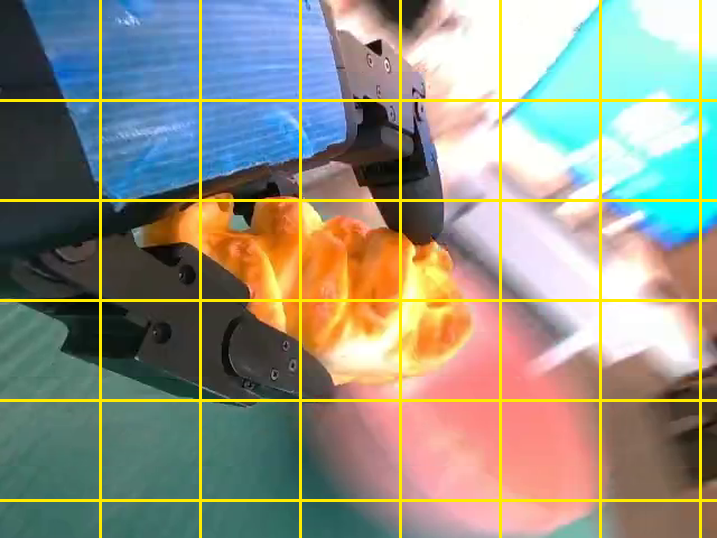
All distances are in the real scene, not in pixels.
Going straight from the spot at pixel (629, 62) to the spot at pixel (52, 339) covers 122.6 centimetres.
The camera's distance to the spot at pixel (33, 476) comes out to 17.8 centimetres.
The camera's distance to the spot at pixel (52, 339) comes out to 21.8 centimetres.
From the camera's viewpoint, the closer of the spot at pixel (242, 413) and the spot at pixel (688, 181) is the spot at pixel (242, 413).
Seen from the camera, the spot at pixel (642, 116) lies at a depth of 105.8 centimetres.
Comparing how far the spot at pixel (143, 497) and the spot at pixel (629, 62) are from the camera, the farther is the spot at pixel (629, 62).
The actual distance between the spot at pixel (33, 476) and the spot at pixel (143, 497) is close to 4.4 centimetres.
